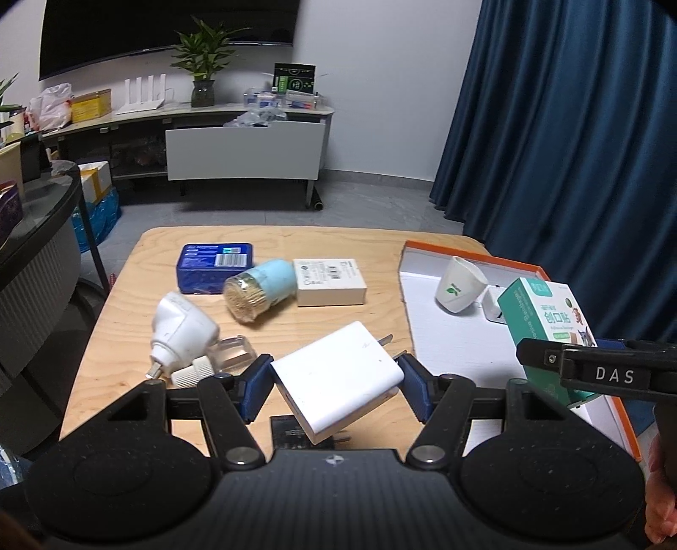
Question: Give me the range from the camera to the point at (x=275, y=83).
A) 1.841 m
B) 1.214 m
C) 2.792 m
Answer: B

Question: Is the point at (x=264, y=38) nearer than 0.5 m to the camera or not?
A) No
B) Yes
Answer: A

Question: Tell me how far into the scene the point at (x=288, y=56) sits, measured from the camera.
A) 3.706 m
B) 2.105 m
C) 1.196 m
D) 6.525 m
Answer: C

Question: Would you say the point at (x=77, y=288) or the point at (x=510, y=113) is farther from the camera?
A) the point at (x=77, y=288)
B) the point at (x=510, y=113)
Answer: B

Question: how far away is the point at (x=510, y=402) from the camera in this shot
A) 0.035 m
B) 0.079 m
C) 0.052 m
Answer: B

Question: Tell me the distance from the viewpoint to the point at (x=108, y=106).
A) 1.019 m
B) 1.637 m
Answer: A

Question: Please estimate how far the point at (x=275, y=83) lies from the point at (x=77, y=288).
A) 1.182 m
B) 0.286 m
C) 0.581 m
Answer: A

